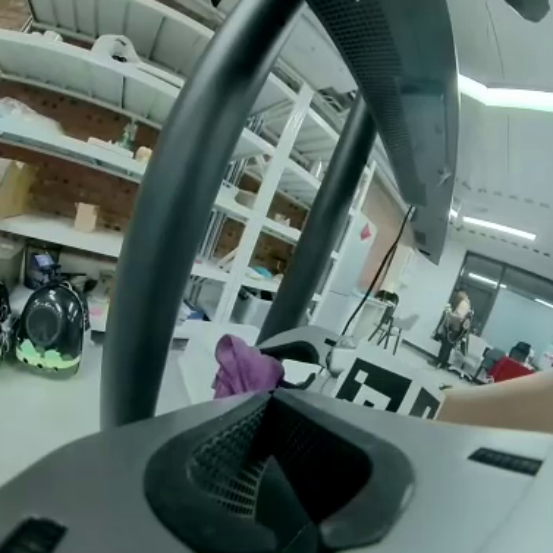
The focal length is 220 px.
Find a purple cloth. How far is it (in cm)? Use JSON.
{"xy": [248, 370], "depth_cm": 21.9}
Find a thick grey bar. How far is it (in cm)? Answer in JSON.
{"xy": [339, 187], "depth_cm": 26.9}
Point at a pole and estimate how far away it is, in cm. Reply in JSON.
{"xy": [198, 138], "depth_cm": 11.3}
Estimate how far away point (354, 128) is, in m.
0.257
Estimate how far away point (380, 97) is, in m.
0.142
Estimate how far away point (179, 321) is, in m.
1.415
